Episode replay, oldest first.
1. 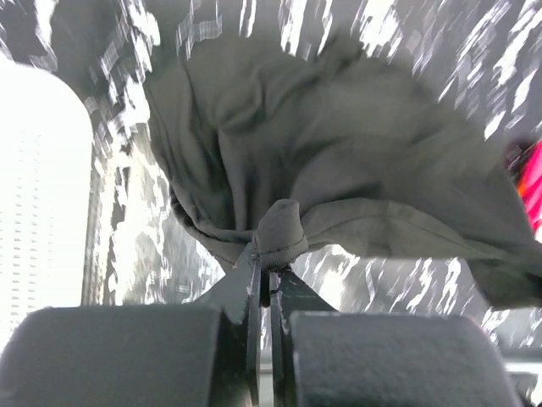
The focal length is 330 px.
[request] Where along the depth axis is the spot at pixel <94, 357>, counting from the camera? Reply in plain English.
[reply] From the lens, the spot at pixel <94, 357> is about 30 millimeters away.
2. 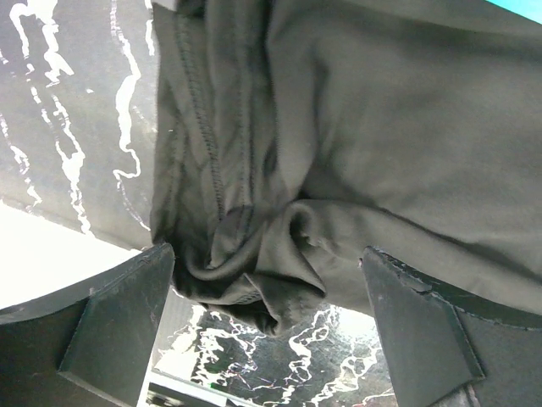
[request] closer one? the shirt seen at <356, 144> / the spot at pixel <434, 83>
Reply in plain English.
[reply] From the camera's viewpoint, the closer of the shirt seen at <356, 144> and the spot at pixel <434, 83> is the spot at pixel <434, 83>.
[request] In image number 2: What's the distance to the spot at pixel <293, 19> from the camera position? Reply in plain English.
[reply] The spot at pixel <293, 19> has a depth from the camera of 127 millimeters.
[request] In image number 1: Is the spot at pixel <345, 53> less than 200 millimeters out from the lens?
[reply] No
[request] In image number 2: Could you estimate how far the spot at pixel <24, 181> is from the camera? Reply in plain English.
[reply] The distance from the camera to the spot at pixel <24, 181> is 231 millimeters.
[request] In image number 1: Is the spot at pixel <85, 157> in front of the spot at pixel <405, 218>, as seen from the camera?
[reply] Yes
